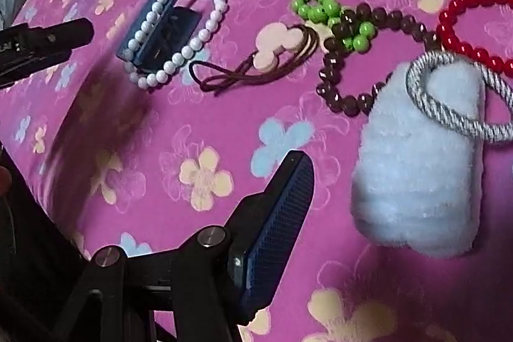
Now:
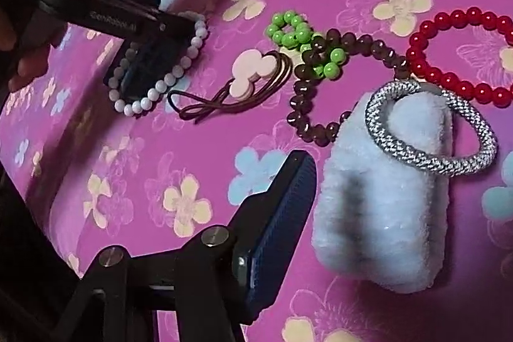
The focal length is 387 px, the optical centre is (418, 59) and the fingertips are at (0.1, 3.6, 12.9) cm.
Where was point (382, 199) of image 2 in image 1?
[424, 162]
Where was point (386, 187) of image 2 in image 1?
[428, 151]
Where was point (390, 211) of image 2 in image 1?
[433, 174]
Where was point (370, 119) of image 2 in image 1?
[412, 85]
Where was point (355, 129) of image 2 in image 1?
[395, 96]
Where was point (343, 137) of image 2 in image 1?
[381, 104]
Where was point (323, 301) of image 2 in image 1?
[353, 272]
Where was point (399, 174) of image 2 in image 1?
[442, 137]
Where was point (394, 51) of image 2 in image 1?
[424, 26]
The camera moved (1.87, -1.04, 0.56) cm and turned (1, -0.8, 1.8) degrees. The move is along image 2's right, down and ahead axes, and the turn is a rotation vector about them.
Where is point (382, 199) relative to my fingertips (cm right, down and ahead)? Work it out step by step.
Match in image 1: (424, 162)
Lens distortion: small
Without the rotation = (424, 162) rotated by (-1, 0.8, -1.8) degrees = (433, 169)
Shift in x = 433 - 382 = 51 px
Pixels from centre = 433 - 418 = 15 px
Depth = (focal length * move right - pixels from centre * move ahead) / shift = (387 * 1.87 - 15 * 0.56) / 51 = (723.69 - 8.4) / 51 = 715.29 / 51 = 14.0 cm
Right of the camera ~ -1.4 cm
Down from the camera ~ 5.3 cm
From the fingertips = (right, down, depth) - fingertips = (-1.4, 5.3, 14.0) - (0.1, 3.6, 12.9) = (-1.5, 1.7, 1.1) cm
Between the fingers? no
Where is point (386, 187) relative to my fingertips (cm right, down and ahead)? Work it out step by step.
Match in image 1: (428, 151)
Lens distortion: small
Without the rotation = (428, 151) rotated by (-1, 0.8, -1.8) degrees = (436, 158)
Shift in x = 436 - 386 = 50 px
Pixels from centre = 436 - 418 = 18 px
Depth = (focal length * move right - pixels from centre * move ahead) / shift = (387 * 1.87 - 18 * 0.56) / 50 = (723.69 - 10.08) / 50 = 713.61 / 50 = 14.3 cm
Right of the camera ~ -1.2 cm
Down from the camera ~ 4.9 cm
From the fingertips = (right, down, depth) - fingertips = (-1.2, 4.9, 14.3) - (0.1, 3.6, 12.9) = (-1.3, 1.3, 1.4) cm
Between the fingers? maybe
